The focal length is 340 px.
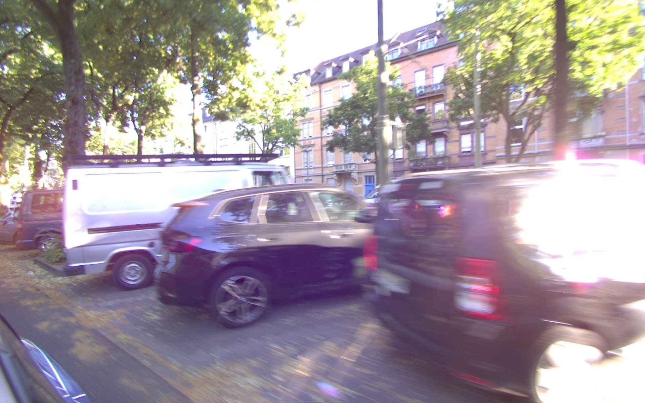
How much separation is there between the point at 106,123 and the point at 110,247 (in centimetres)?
2094

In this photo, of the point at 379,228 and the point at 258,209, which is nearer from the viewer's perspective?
the point at 379,228

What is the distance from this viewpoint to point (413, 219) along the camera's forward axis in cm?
274

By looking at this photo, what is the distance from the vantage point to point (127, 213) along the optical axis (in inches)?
222

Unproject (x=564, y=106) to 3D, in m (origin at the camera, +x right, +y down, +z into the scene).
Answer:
(4.60, -1.71, 6.25)

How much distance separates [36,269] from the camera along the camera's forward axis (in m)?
8.01

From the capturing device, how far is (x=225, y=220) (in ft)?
12.5

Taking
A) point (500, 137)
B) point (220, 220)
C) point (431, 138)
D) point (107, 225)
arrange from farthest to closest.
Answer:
point (500, 137), point (431, 138), point (107, 225), point (220, 220)

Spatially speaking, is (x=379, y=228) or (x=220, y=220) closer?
(x=379, y=228)

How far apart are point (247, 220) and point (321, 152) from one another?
3895 centimetres

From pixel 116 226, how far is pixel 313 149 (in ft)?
125

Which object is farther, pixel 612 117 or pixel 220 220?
pixel 612 117

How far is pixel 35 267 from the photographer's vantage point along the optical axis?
27.0 ft

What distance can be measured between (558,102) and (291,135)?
67.7ft

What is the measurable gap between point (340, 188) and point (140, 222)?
3552 mm

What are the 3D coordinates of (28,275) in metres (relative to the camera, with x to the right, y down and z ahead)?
(-6.34, 1.60, 7.33)

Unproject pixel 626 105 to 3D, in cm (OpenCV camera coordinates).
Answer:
(2287, -682, 2482)

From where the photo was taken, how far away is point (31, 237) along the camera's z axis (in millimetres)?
9603

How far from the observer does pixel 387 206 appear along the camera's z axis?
119 inches

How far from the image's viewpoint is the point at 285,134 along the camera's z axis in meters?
25.6

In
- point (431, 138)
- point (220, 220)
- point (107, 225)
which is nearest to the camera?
point (220, 220)

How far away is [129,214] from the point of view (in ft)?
18.5

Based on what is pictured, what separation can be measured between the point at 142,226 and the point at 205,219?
8.32 feet
